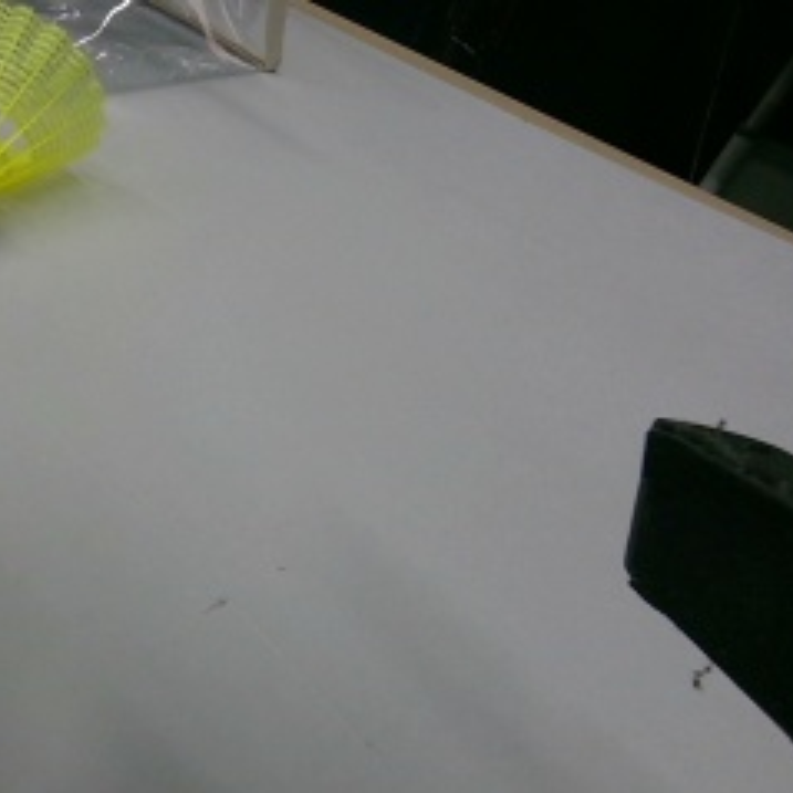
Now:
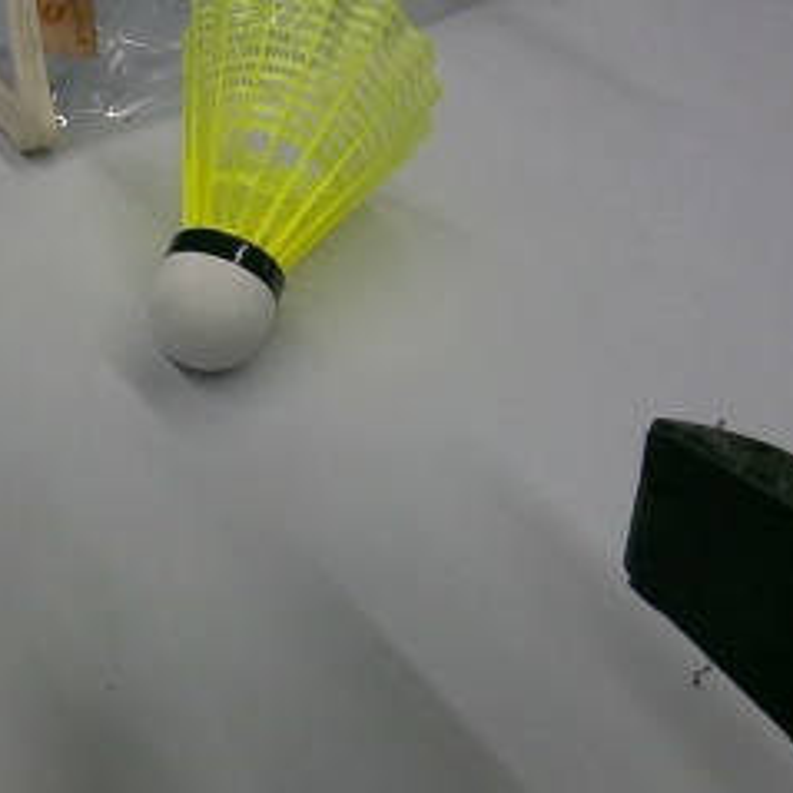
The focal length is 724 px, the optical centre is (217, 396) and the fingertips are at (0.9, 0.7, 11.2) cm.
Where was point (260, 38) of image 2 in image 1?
out of view
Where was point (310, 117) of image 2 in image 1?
[6, 92]
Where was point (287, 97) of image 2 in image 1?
out of view
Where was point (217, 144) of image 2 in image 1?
out of view
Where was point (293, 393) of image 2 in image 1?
out of view
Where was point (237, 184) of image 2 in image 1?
out of view
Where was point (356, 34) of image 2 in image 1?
[39, 48]
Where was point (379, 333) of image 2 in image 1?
[63, 243]
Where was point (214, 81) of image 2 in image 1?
out of view
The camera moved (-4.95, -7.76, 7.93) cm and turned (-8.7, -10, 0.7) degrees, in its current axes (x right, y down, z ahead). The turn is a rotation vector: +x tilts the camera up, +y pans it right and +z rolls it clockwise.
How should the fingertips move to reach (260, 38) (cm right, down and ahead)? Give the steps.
Match in image 1: out of view, so can't triangulate
Depth ≈ 15.1 cm
Right of the camera = (x - centre x) · depth / focal length = (260 - 217) · 15.1 / 724 = 0.9 cm
Down from the camera = (y - centre y) · depth / focal length = (38 - 396) · 15.1 / 724 = -7.5 cm
From the fingertips = (right, down, depth) - fingertips = (0.9, -7.5, 15.1) - (0.9, 0.7, 11.2) = (0.0, -8.2, 3.9) cm
Between the fingers? no
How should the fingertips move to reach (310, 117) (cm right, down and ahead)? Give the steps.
Match in image 1: (6, 92)
Lens distortion: small
Without the rotation = (6, 92) rotated by (8.7, 10, -0.7) degrees = (122, -31)
Shift in x = 122 - 310 = -188 px
Pixels from centre = 122 - 217 = -95 px
Depth = (focal length · move right - pixels from centre · move ahead) / shift = (724 · (-4.95) - (-95) · 7.93) / (-188) = (-3583.8 - (-753.35)) / (-188) = -2830.45 / (-188) = 15.1 cm
Right of the camera = (x - centre x) · depth / focal length = (310 - 217) · 15.1 / 724 = 1.9 cm
Down from the camera = (y - centre y) · depth / focal length = (117 - 396) · 15.1 / 724 = -5.8 cm
From the fingertips = (right, down, depth) - fingertips = (1.9, -5.8, 15.1) - (0.9, 0.7, 11.2) = (1.0, -6.5, 3.9) cm
Between the fingers? no
